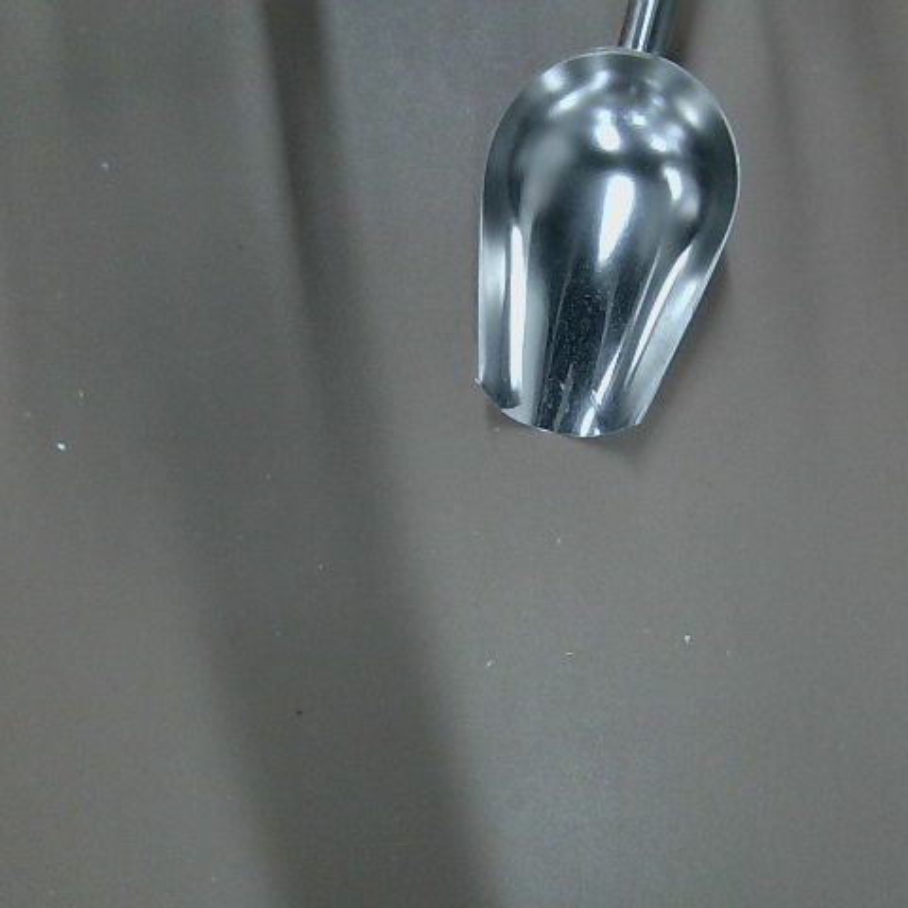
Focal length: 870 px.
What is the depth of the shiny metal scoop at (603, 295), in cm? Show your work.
Physical size ≈ 14.8 cm
Edges: (594, 435), (619, 48)
Size in the image = √((619 - 594)² + (435 - 48)²) = 388 px
Distance from the camera = focal length × physical size / size in the image = 870 × 14.8 / 388 = 33.2 cm
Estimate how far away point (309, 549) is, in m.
0.37
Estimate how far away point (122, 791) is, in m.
0.37
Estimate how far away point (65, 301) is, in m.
0.36
